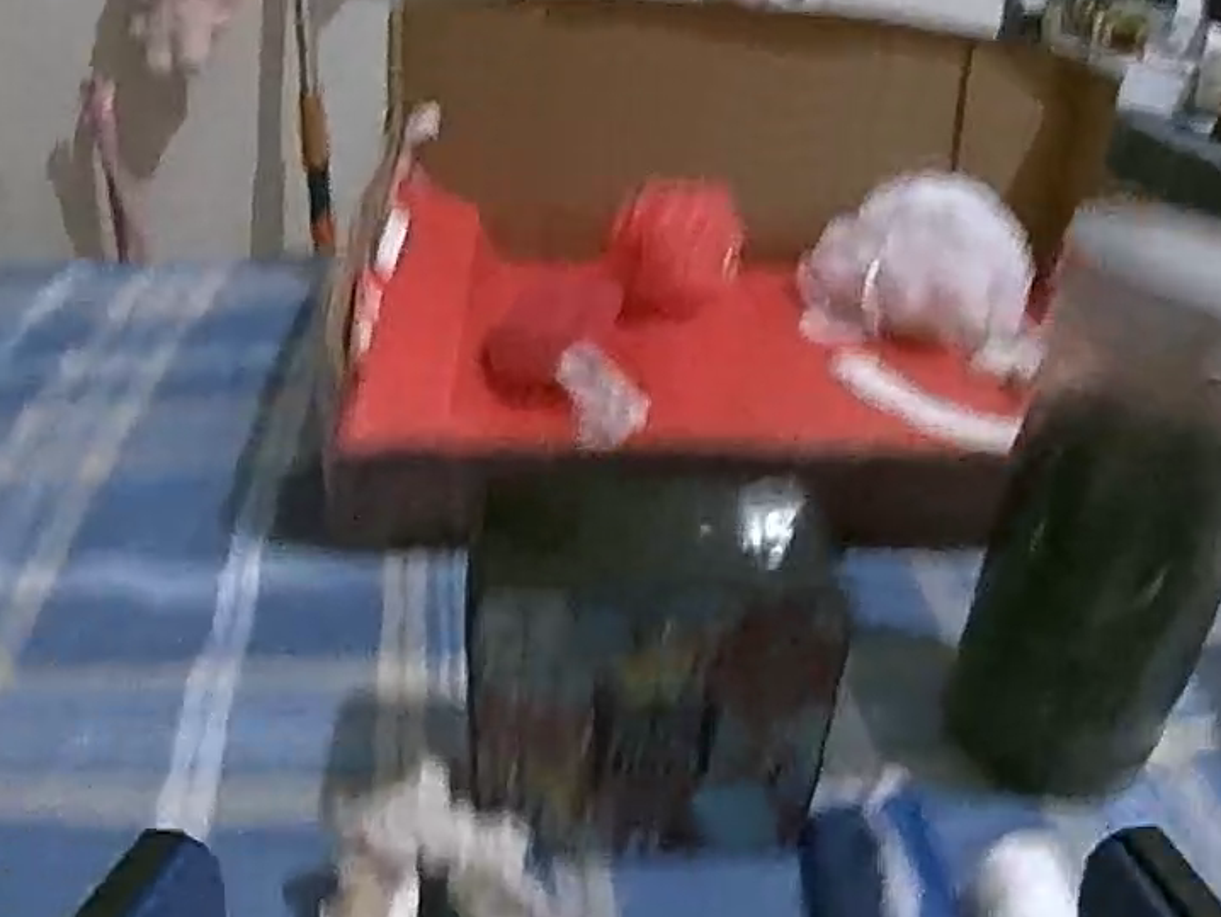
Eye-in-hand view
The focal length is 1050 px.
- Seen from the camera, does the dark box at pixel (660, 637) appear closer or farther than the cardboard box at pixel (556, 99)?
- closer
- Does the dark box at pixel (660, 637) stay within the width that fits between gripper fingers opened to 4cm? Write 1 for yes and 0 for no.
- 0
- On screen, must the dark box at pixel (660, 637) move down or up to reach the cardboard box at pixel (556, 99)?
- up
